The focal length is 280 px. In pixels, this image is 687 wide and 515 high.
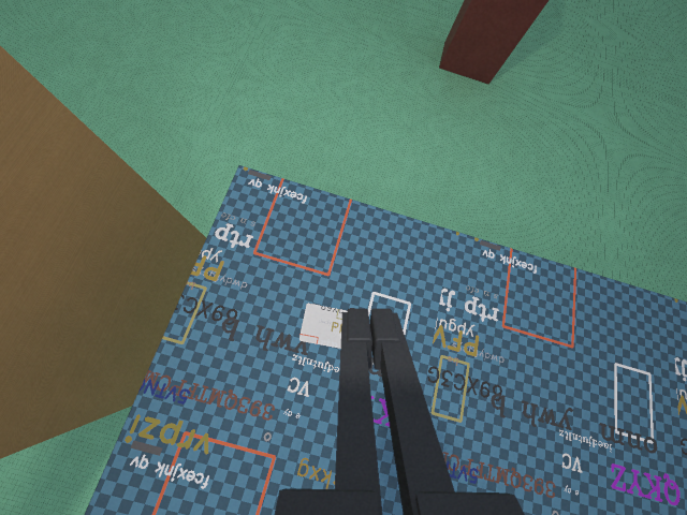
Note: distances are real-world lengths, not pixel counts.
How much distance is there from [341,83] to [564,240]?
4.439 feet

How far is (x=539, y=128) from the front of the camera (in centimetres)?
153.4

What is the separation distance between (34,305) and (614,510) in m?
0.964

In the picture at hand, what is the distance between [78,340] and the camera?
622mm

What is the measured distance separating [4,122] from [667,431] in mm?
1051

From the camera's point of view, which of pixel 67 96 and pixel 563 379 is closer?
pixel 563 379

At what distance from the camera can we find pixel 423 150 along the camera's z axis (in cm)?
141.0

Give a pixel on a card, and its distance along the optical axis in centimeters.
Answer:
(322, 325), 40.9 centimeters

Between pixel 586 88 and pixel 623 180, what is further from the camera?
pixel 586 88

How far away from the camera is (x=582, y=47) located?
1.742 metres

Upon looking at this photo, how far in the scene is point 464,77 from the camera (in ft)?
5.142

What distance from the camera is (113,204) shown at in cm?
60.6

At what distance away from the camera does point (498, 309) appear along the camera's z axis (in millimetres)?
447

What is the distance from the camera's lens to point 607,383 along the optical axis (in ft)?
1.430

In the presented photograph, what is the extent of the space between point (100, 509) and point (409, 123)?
1.603m

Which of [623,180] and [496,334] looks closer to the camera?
[496,334]

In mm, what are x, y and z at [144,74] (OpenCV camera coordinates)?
(-943, -867, 1342)

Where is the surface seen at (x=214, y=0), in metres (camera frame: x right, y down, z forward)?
(-0.688, -1.368, 1.508)
